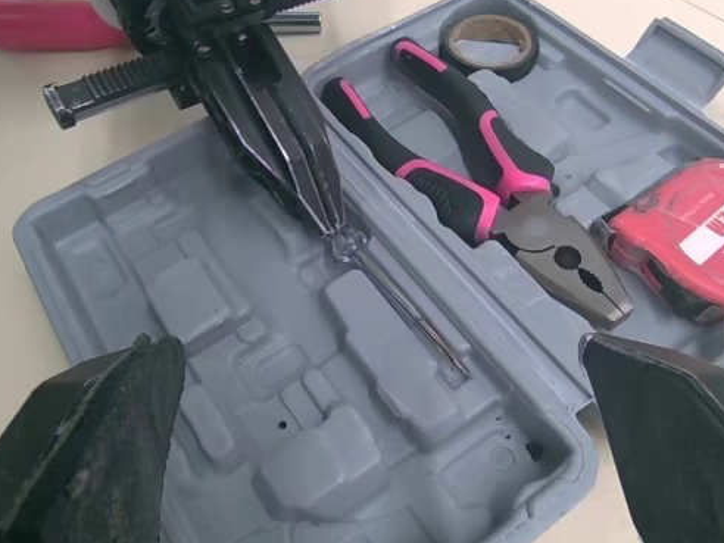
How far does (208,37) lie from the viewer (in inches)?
7.55

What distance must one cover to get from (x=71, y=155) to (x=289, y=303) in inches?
5.32

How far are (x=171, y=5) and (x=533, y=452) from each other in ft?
0.585

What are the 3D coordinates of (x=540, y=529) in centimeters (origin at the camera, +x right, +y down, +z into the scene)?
(4.7, 6.8, 15.1)

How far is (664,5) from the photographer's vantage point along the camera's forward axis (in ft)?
0.993

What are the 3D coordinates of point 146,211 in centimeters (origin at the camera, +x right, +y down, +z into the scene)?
(-8.6, -2.4, 23.0)

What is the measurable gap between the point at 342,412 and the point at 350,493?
0.024 metres

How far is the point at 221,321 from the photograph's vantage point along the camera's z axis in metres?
0.195

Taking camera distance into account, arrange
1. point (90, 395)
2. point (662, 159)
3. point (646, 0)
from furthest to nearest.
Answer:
point (646, 0) > point (662, 159) > point (90, 395)

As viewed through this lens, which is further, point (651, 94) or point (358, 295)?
point (651, 94)

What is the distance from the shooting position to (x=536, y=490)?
0.518 ft

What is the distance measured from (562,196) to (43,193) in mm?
217

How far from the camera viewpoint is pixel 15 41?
297 mm

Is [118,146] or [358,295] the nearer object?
[358,295]

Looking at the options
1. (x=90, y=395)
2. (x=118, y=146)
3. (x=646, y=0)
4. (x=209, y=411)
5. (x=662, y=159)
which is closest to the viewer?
(x=90, y=395)

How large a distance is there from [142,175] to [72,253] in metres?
0.040

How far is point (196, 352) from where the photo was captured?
0.627 ft

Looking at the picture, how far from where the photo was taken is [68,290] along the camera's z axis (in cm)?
20.4

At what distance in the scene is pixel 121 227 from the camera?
0.746 ft

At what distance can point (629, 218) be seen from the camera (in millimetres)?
205

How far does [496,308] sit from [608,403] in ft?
0.333

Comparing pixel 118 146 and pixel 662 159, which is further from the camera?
pixel 118 146

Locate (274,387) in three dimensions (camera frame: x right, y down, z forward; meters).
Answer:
(-0.029, 0.038, 0.188)
